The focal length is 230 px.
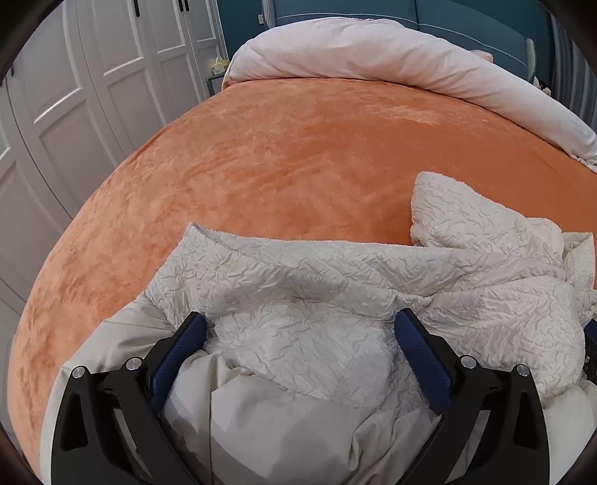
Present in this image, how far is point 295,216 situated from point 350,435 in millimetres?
156

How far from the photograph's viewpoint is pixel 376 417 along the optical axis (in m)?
0.070

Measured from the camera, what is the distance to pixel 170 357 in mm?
72

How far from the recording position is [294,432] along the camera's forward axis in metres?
0.064

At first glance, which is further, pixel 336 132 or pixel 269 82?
pixel 269 82

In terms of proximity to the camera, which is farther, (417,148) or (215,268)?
(417,148)

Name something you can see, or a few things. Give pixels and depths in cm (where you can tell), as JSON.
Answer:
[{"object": "pale pink duvet", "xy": [373, 56]}, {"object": "teal headboard", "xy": [466, 26]}, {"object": "orange bed", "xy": [280, 149], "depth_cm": 25.9}, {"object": "large cream padded jacket", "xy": [335, 283], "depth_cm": 11.0}]

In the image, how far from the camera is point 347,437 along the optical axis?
0.063 m

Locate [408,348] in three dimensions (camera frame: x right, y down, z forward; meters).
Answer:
(0.048, 0.043, 0.087)

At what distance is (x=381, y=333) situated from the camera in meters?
0.101

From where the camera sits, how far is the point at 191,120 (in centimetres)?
40.6

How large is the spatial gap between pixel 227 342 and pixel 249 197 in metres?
0.137

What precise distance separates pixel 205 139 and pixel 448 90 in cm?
65.1

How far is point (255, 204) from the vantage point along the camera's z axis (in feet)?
0.647

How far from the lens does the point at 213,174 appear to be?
0.785 feet

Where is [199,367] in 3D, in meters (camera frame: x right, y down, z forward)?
(-0.042, 0.049, 0.081)

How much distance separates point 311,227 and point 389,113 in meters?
0.305

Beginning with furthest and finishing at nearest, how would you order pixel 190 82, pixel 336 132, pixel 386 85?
pixel 190 82, pixel 386 85, pixel 336 132
